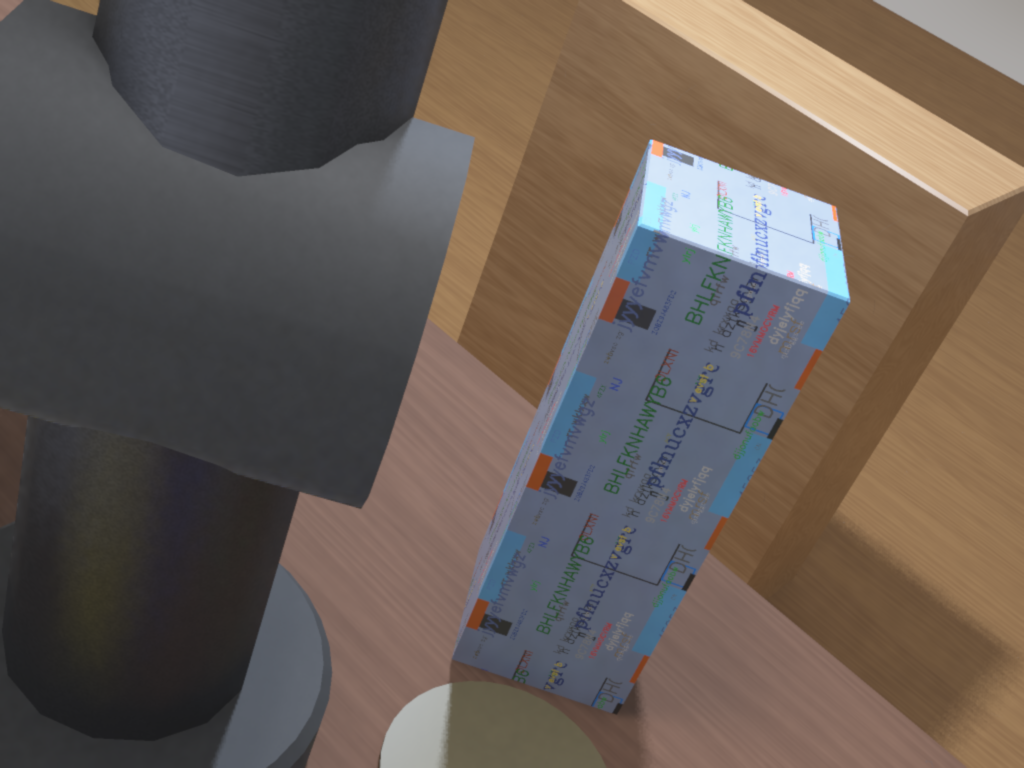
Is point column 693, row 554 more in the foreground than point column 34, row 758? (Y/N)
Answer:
N
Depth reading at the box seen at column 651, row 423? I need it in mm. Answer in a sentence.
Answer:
From the lens, the box seen at column 651, row 423 is about 432 millimetres away.
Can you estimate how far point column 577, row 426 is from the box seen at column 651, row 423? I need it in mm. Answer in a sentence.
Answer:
The vector from the box seen at column 651, row 423 to point column 577, row 426 has a length of 25 millimetres.
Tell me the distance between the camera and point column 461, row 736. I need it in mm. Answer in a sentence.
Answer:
The distance from the camera to point column 461, row 736 comes out to 476 millimetres.
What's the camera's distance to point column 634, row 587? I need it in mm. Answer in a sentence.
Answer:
In this image, the depth of point column 634, row 587 is roughly 474 millimetres.
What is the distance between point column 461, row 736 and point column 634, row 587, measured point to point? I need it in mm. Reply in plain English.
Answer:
Straight-line distance, point column 461, row 736 to point column 634, row 587: 85 millimetres.
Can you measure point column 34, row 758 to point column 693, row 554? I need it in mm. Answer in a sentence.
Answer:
Taking depth into account, point column 34, row 758 and point column 693, row 554 are 228 millimetres apart.
